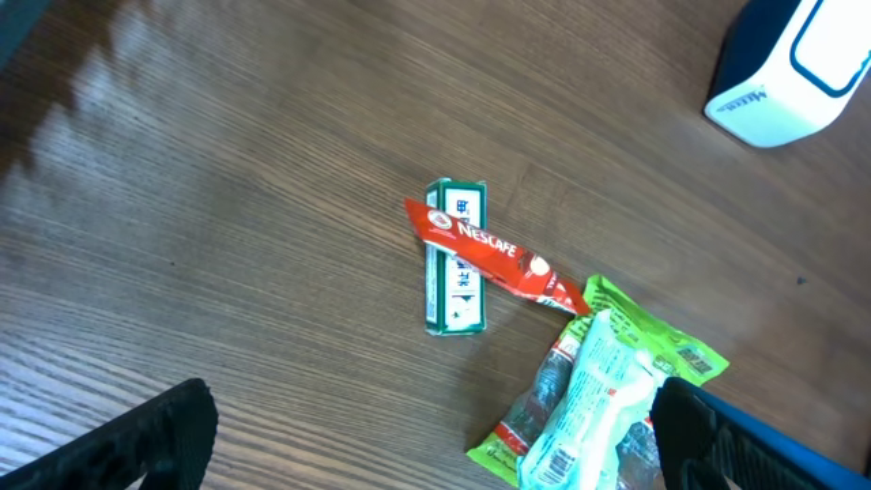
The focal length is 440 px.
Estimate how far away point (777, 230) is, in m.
0.412
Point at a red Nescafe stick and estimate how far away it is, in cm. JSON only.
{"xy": [491, 255], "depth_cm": 27.7}
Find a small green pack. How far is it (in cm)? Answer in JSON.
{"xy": [456, 272], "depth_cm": 27.2}
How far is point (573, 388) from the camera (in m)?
0.281
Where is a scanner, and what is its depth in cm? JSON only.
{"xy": [788, 68], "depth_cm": 32.9}
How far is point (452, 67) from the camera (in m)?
0.309
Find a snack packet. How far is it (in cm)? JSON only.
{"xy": [598, 395], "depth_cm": 27.4}
